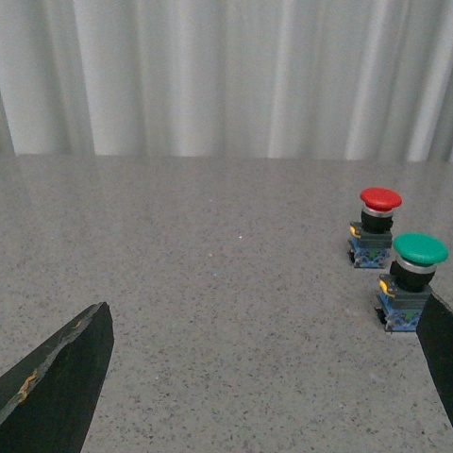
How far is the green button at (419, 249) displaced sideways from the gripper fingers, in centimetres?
13.5 cm to the right

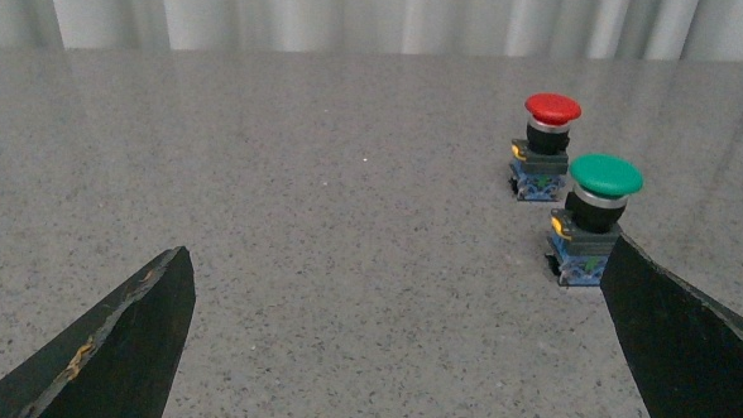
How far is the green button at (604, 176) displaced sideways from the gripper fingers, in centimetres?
13.5 cm to the right

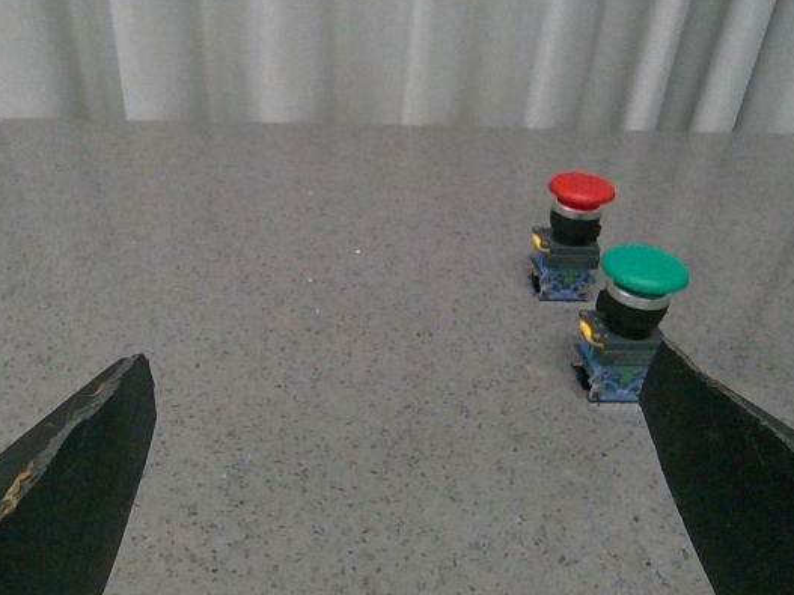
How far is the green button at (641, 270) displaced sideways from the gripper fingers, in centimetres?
13.4 cm to the right

